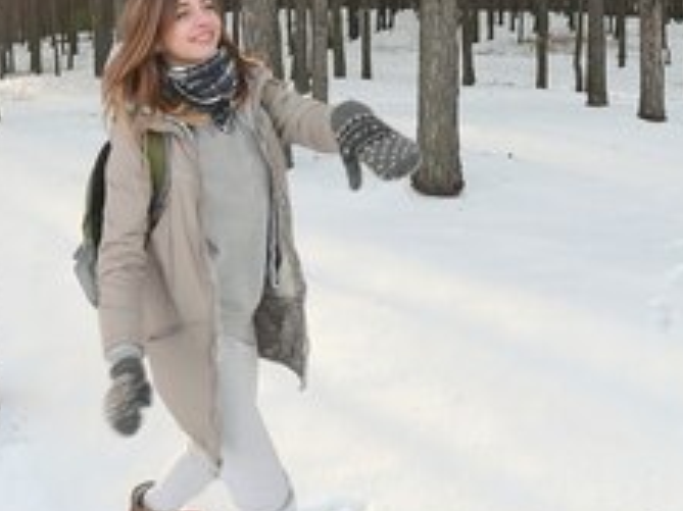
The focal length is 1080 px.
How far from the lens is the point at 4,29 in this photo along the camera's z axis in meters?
32.2

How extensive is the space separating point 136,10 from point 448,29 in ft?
21.1

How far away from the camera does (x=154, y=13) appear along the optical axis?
128 inches

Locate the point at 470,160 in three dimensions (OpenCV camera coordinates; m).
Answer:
(1.42, -1.04, 11.66)

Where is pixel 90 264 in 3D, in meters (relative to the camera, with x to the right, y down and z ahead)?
(-0.76, 0.02, 3.42)

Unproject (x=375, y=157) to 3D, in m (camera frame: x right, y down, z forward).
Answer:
(0.11, -0.30, 3.32)

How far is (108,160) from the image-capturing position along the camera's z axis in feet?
10.9

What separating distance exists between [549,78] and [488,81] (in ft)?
5.34

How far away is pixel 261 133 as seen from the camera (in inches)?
138

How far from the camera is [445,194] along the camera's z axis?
9.88m

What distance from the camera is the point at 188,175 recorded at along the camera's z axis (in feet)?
10.9

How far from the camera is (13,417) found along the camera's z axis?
5.67m

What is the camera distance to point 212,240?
335 centimetres

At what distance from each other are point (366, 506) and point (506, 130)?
10.4 metres

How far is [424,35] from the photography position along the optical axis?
31.1ft
